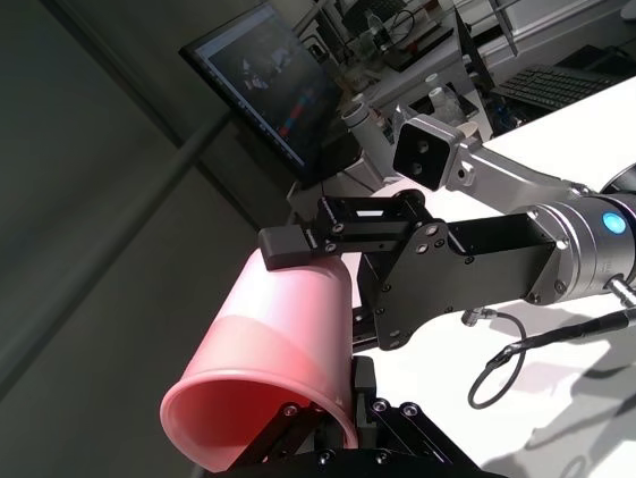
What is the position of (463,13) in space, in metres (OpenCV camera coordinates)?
(0.995, -1.546, 3.030)

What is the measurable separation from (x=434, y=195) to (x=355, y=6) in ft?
9.261

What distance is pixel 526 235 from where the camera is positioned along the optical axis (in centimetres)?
22.3

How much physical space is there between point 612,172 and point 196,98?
1392 mm

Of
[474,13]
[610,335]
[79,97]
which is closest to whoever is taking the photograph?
[610,335]

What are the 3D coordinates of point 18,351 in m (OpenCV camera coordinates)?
(-0.388, 0.145, 0.572)

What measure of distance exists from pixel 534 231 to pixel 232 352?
0.560 feet

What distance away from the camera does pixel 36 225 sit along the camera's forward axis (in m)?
0.893

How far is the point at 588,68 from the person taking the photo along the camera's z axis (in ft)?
3.594

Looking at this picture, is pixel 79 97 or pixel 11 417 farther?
pixel 79 97

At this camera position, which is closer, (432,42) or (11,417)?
(11,417)

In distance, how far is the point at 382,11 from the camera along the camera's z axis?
2997mm

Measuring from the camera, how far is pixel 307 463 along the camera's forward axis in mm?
110

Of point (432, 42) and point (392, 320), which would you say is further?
point (432, 42)

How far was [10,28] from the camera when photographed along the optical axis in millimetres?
1051

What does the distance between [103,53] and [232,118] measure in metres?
0.403

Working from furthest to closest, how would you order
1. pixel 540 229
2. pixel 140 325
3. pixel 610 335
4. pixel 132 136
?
pixel 132 136
pixel 140 325
pixel 610 335
pixel 540 229

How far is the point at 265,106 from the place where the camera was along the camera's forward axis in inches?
41.19

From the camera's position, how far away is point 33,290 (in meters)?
0.836

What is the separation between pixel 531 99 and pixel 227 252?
3.036 feet

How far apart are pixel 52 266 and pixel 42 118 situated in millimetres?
365

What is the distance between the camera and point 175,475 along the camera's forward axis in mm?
894

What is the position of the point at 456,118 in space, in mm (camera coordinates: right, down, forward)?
(326, -283, 1044)
